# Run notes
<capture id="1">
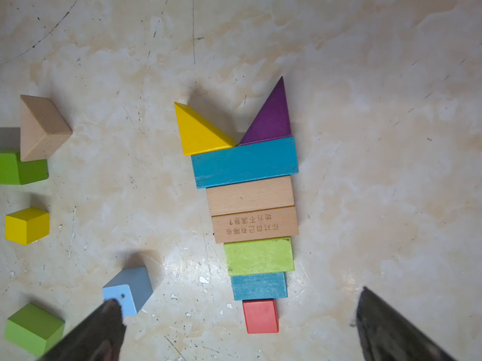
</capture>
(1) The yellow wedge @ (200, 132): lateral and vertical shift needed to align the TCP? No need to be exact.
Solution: Approximately 3 centimetres to the left and 3 centimetres up.
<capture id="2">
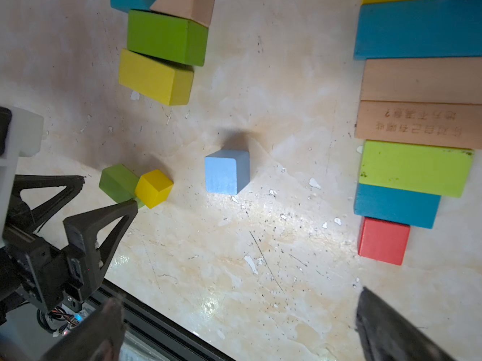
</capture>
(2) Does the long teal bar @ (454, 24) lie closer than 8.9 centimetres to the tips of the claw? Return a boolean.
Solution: False
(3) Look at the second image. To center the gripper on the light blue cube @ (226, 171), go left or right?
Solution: Should be left.
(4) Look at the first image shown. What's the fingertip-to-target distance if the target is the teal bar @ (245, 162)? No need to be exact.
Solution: Around 13 centimetres to the teal bar @ (245, 162).
